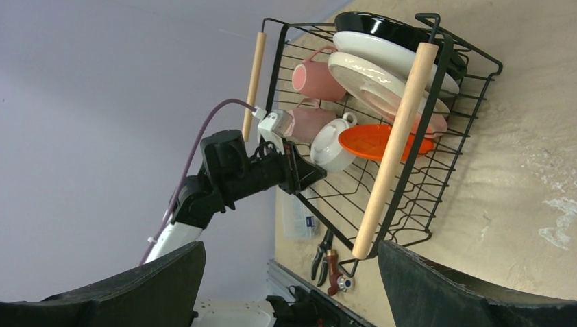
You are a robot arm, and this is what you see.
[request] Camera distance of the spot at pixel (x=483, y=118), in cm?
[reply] I'd estimate 42.0 centimetres.
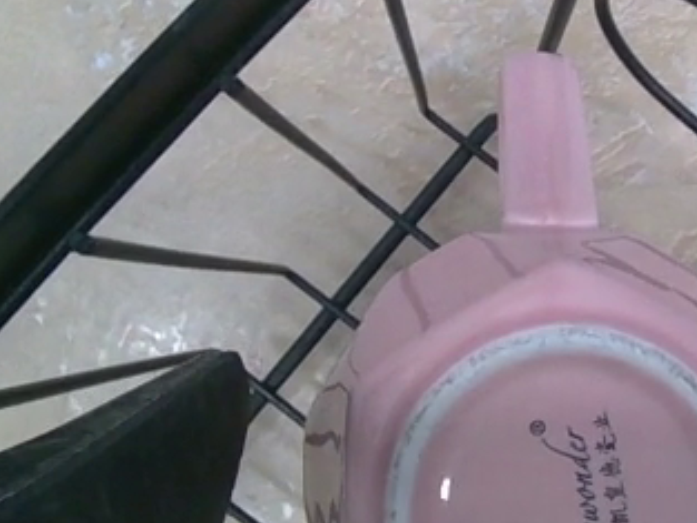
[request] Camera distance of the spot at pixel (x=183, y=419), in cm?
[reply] I'd estimate 13.3 centimetres.
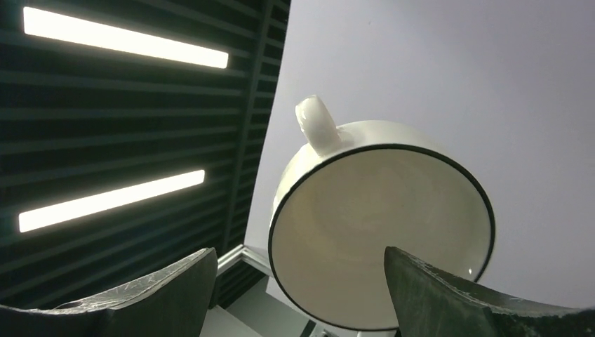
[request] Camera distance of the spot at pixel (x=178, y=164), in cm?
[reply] I'd estimate 192.1 centimetres.
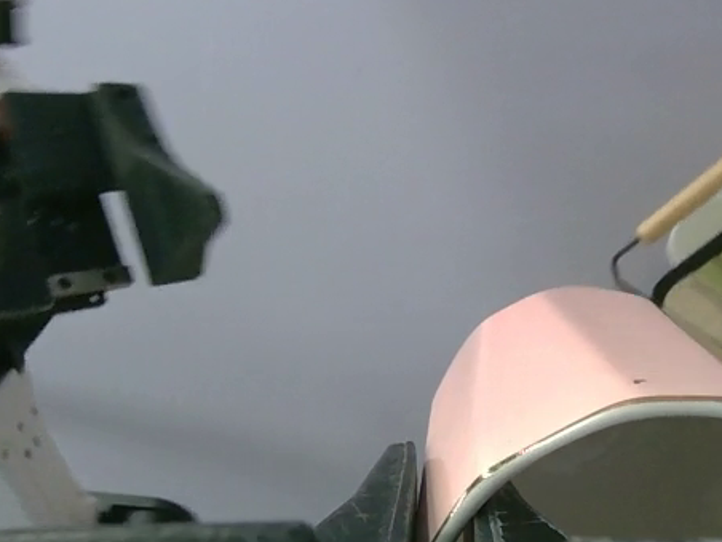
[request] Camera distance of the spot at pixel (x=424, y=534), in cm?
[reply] I'd estimate 10.2 centimetres.
